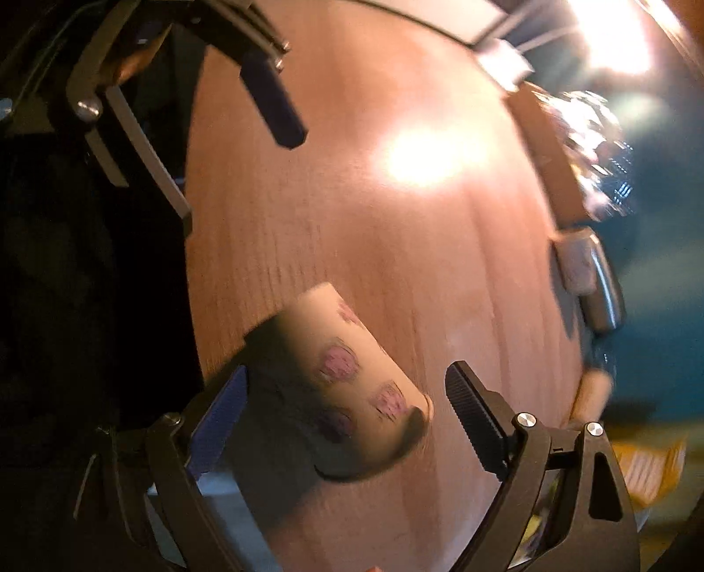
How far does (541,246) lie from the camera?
0.286 metres

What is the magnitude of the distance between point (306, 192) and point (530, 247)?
26.9cm

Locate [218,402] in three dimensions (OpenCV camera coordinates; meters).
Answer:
(-0.046, 0.041, 0.083)

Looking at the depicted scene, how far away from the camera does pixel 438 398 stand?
18.8 centimetres

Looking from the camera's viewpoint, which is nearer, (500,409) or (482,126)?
(500,409)

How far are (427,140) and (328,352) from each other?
0.216 meters

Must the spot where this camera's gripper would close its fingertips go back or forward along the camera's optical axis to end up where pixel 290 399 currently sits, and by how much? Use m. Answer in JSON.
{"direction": "back", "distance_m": 0.024}

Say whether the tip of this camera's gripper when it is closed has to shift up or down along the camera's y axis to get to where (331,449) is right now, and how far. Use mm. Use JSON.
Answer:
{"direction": "down", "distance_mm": 32}

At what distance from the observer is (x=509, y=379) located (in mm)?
227

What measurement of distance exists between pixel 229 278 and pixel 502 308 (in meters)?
0.235

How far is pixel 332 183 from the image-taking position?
17.4 centimetres

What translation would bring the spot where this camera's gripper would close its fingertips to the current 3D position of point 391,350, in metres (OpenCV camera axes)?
(0.028, 0.005, 0.048)

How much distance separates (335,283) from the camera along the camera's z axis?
16.6 cm

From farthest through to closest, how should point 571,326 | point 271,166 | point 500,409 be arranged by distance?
point 571,326
point 271,166
point 500,409

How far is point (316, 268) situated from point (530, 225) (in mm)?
285

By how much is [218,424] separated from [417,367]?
0.465 feet

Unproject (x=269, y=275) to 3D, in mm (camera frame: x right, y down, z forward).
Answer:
(-45, -7, 151)

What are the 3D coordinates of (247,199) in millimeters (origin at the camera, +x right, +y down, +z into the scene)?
(-61, -53, 150)

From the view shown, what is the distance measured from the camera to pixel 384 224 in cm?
18.6

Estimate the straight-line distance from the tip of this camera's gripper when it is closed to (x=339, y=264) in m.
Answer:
0.065

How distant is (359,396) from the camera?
98 mm

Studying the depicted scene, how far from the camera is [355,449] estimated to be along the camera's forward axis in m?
0.096

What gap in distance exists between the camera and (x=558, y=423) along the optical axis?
277 mm

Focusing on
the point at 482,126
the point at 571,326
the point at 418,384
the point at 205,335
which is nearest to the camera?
the point at 205,335

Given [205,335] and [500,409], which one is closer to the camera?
[500,409]

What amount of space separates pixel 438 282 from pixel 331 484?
0.544ft

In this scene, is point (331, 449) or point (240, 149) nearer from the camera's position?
point (331, 449)
